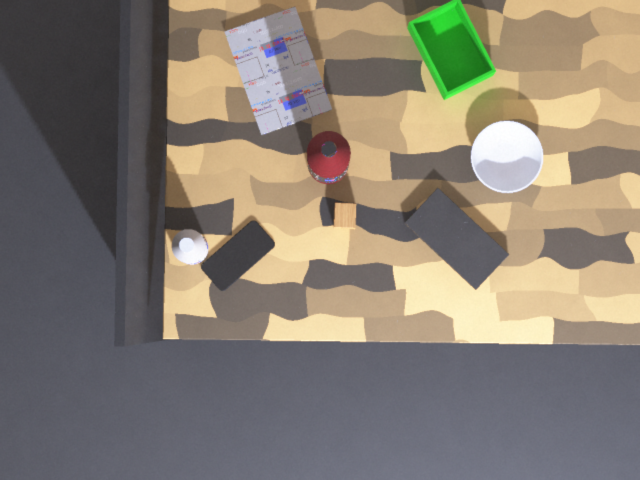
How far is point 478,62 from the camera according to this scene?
11.486ft

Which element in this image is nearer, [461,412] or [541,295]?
[541,295]

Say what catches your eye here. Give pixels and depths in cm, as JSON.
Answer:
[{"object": "bottle", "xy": [189, 246], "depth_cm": 334.1}]

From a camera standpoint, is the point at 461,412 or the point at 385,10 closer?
the point at 385,10

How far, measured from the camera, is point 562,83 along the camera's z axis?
350.2 cm

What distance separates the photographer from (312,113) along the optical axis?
11.437 ft

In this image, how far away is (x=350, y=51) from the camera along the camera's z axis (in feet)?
11.50

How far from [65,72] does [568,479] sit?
161.7cm

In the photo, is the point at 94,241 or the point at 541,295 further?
the point at 94,241

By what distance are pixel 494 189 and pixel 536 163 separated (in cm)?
10.8

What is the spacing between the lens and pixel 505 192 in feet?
11.31

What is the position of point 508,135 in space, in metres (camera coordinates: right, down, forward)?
(0.401, -0.222, 3.486)

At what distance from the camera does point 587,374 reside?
160.77 inches

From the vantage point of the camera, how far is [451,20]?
3505 millimetres

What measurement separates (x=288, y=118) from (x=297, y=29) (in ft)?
0.63

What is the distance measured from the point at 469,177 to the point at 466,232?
12.2cm

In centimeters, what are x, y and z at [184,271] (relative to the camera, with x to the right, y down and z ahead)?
(-28.8, 6.7, 348.3)

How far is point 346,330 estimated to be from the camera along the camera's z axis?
3477 millimetres
